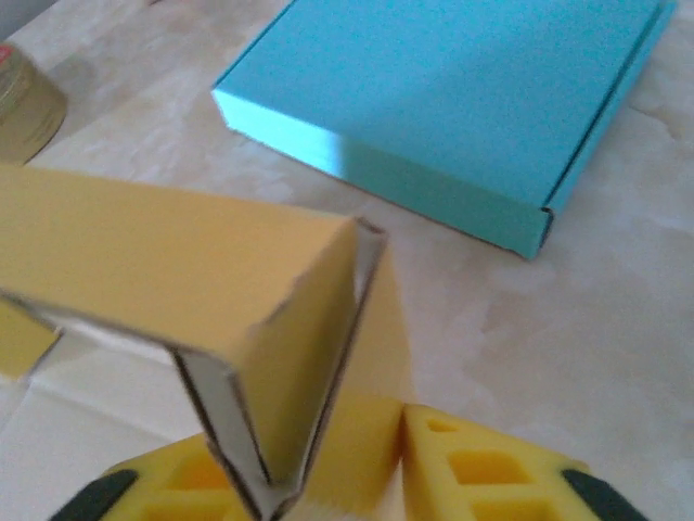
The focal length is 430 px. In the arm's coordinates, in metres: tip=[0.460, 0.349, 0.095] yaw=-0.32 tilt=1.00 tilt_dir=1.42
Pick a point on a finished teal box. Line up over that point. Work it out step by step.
Finished teal box: at (466, 111)
Spot straight below the gripper: (350, 426)
Gap right in the picture: about 0.044 m
Gap up in the picture: about 0.139 m
Picture right, in the arm's axes = (cos(yaw), sin(yaw)) = (cos(-0.32), sin(-0.32)) = (0.949, -0.315)
Picture up, in the arm's axes = (-sin(yaw), cos(yaw)) = (0.315, 0.949)
Move = gap right * picture right + gap up * picture up = 0.044 * (0.949, -0.315) + 0.139 * (0.315, 0.949) = (0.086, 0.118) m
Goal = tip + move = (0.460, 0.349) + (0.086, 0.118) = (0.546, 0.467) m
Length of the move = sqrt(0.086^2 + 0.118^2) = 0.146 m
Already lined up (within 0.02 m)? 0.146 >= 0.02, so no
